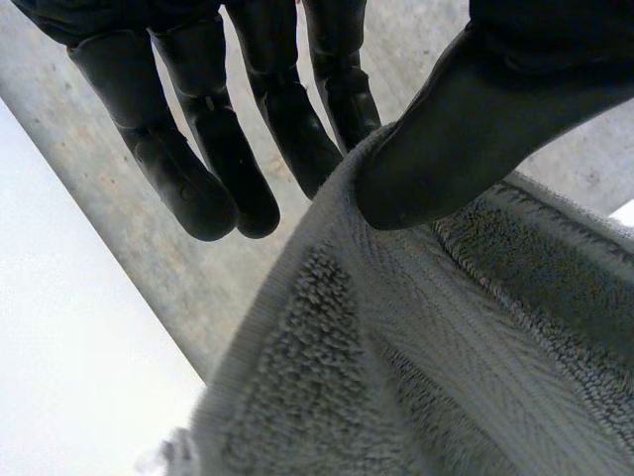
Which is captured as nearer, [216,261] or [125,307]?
[125,307]

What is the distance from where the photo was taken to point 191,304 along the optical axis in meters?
0.675

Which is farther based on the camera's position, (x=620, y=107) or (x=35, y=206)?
(x=620, y=107)

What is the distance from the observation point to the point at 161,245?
2.188ft

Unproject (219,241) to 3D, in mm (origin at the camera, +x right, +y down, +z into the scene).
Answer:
(-170, 0, 672)

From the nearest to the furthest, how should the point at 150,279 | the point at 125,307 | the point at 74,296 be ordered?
the point at 74,296 < the point at 125,307 < the point at 150,279

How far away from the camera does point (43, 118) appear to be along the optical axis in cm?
64.0

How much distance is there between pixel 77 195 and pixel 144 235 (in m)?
0.127

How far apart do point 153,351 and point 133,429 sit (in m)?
0.155

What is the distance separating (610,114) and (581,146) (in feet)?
0.253

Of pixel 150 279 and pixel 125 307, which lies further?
pixel 150 279

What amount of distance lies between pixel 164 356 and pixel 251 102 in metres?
0.440

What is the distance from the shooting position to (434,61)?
2.217ft

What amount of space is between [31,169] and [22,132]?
0.090m

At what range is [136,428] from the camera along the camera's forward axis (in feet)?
1.498

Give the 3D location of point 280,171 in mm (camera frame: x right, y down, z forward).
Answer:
(-64, -121, 670)

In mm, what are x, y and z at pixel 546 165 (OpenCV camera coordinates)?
(411, -137, 694)

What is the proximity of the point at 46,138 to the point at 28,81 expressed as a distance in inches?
3.70

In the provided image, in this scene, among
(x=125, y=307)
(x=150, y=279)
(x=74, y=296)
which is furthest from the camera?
(x=150, y=279)

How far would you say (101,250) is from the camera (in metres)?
0.631

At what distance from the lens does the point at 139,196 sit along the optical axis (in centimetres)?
65.9

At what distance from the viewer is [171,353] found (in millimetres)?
636

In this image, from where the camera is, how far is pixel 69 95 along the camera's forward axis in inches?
25.20
